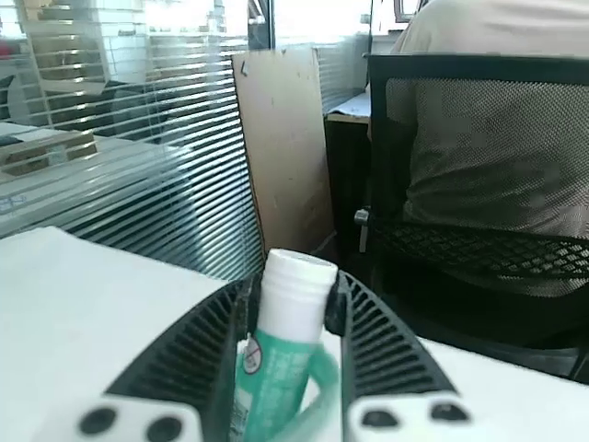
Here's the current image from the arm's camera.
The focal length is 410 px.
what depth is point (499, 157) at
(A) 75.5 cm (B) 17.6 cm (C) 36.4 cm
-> A
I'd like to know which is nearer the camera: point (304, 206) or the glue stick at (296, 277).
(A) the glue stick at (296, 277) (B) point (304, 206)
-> A
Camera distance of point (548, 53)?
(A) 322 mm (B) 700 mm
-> B
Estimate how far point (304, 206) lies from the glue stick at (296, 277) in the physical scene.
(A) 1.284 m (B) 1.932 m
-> A
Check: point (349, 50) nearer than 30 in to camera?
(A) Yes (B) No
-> B
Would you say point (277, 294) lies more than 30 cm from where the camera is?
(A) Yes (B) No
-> B
